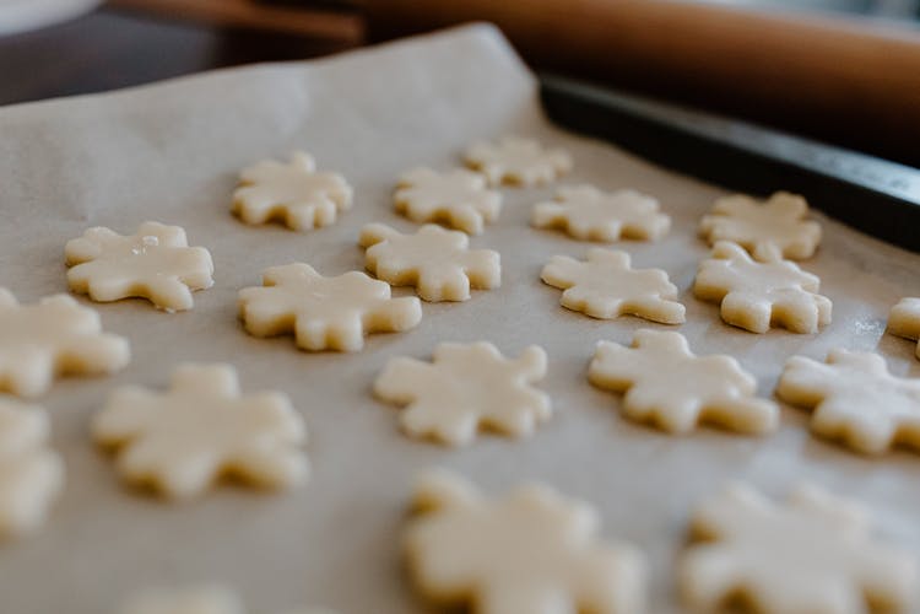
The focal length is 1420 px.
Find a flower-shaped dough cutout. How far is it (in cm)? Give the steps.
Pixel: (203, 432)
Endpoints: (92, 425), (306, 440)
Size in the image = √((306 - 92)² + (440 - 425)²) = 215 px
True size ≈ 5.0 cm
Depth = focal length · true size / size in the image = 1420 · 5.0 / 215 = 33.0 cm
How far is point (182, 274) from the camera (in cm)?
41.0
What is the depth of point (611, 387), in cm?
38.1
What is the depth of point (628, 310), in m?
0.427
